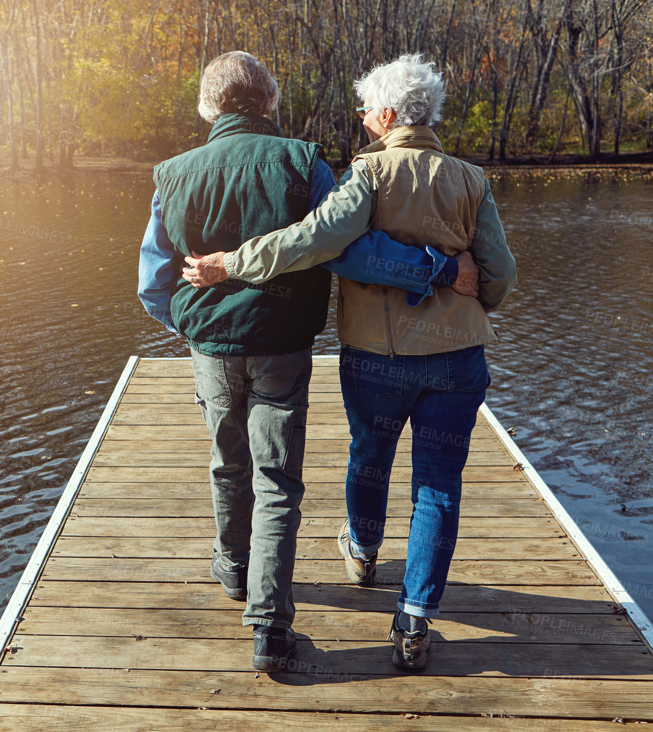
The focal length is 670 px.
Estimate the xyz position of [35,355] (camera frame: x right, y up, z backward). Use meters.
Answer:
(-3.21, 0.11, -7.44)

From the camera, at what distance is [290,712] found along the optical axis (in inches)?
81.0

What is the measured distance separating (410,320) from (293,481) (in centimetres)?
66

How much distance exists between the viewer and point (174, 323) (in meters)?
2.36

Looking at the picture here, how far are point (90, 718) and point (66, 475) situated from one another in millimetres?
3254

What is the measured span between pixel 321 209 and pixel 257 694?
1.52 metres

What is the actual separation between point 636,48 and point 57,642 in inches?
1261

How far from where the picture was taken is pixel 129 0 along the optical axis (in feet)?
100

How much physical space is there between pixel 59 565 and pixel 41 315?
6.69 metres

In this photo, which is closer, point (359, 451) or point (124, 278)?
point (359, 451)

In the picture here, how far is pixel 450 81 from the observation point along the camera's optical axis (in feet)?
107

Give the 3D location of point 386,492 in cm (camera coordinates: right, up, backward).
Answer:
(23, -48, -254)

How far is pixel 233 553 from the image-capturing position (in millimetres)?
2568

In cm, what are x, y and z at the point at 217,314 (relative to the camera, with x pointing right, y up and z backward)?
(-35, 16, -215)

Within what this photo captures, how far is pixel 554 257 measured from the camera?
12.2 meters

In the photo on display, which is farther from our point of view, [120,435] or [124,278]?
[124,278]

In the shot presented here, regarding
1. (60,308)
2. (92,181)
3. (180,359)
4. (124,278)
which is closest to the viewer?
(180,359)

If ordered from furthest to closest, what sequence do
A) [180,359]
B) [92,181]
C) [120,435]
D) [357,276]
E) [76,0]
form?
[76,0] > [92,181] > [180,359] > [120,435] > [357,276]

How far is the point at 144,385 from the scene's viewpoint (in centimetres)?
518

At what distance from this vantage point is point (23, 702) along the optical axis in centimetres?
209

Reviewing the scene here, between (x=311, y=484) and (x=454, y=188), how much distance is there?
2.01 metres

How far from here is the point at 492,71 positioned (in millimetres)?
30859

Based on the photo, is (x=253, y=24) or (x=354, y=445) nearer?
(x=354, y=445)
